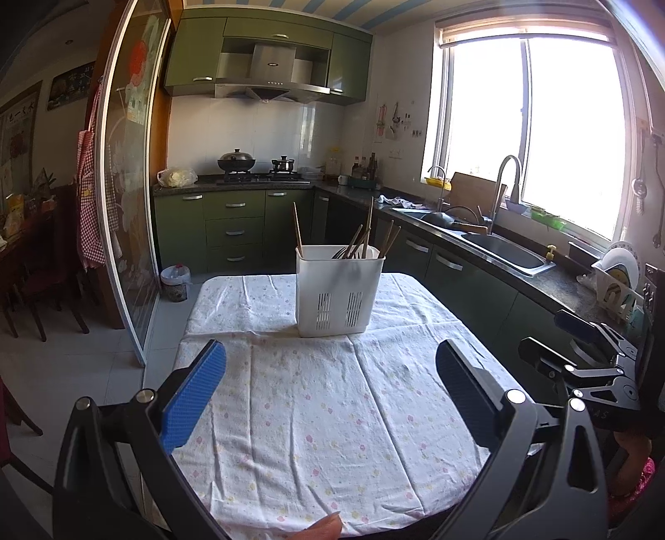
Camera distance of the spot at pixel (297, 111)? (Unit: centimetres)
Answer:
215.1 centimetres
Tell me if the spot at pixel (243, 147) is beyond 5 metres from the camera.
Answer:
No
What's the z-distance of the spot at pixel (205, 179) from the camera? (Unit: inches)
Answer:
73.3 inches
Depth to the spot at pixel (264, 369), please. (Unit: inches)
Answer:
14.8 inches
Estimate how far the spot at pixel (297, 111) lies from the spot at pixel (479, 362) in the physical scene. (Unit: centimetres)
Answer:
254.7 centimetres
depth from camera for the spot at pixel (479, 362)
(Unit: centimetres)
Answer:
41.9 centimetres
